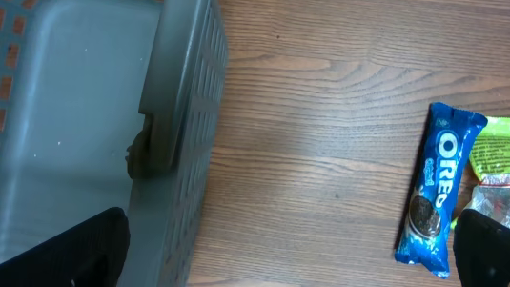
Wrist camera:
[request] In this image, how far are the gripper's fingertips from the Oreo pack at pixel (x=456, y=125), in cm? A rough figure will do. Tell me briefly.
[reply] Around 34 cm to the Oreo pack at pixel (x=456, y=125).
[request] How much lateral travel brings the tool tip in line with the basket at pixel (x=105, y=40), in cm? A rough figure will do. Tell me briefly.
[reply] From here, 23 cm to the left.
[request] What advance is still needed to bring the fingertips level with the basket at pixel (x=105, y=40), in cm? A rough figure will do. Tell me briefly.
[reply] I'd say 31 cm.
